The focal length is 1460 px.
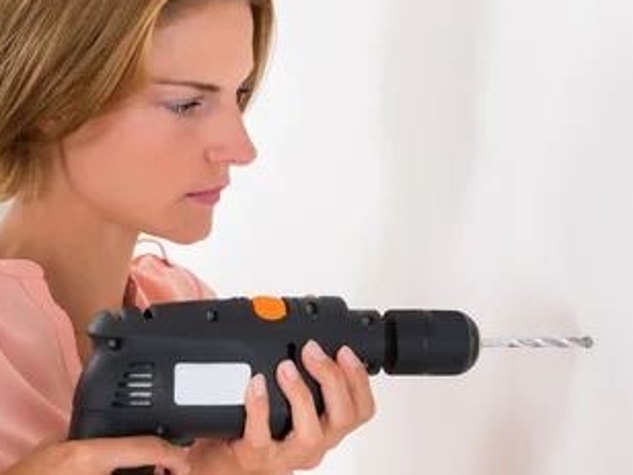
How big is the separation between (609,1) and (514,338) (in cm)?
24

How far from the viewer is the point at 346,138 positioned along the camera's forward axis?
1.41 metres

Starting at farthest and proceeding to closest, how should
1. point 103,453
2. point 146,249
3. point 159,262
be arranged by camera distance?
point 146,249, point 159,262, point 103,453

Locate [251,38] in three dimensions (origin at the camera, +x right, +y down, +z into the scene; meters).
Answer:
(-0.05, -0.16, 1.19)

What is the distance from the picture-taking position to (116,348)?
0.95 m

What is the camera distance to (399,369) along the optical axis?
3.23 feet

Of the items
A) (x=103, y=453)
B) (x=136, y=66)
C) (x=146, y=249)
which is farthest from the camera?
(x=146, y=249)

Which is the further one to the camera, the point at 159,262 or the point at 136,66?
the point at 159,262

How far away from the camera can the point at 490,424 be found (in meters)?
1.16

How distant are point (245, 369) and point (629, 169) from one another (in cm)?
28

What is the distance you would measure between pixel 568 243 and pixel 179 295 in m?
0.47

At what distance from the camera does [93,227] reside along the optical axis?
1.20m

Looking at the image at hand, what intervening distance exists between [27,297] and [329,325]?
0.95 feet

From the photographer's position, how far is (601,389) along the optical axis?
3.27ft

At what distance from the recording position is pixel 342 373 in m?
0.96

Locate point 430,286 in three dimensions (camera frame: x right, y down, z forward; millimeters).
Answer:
(97, 42, 1254)

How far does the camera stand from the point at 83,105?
1.10 metres

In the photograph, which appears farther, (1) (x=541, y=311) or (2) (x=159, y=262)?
(2) (x=159, y=262)

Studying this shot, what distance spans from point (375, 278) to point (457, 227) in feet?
0.59

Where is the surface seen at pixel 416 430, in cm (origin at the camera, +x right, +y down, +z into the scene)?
(9, 17, 130)

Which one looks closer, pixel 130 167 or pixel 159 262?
pixel 130 167

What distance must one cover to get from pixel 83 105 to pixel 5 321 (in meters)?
0.18

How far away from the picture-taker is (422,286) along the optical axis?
1269mm
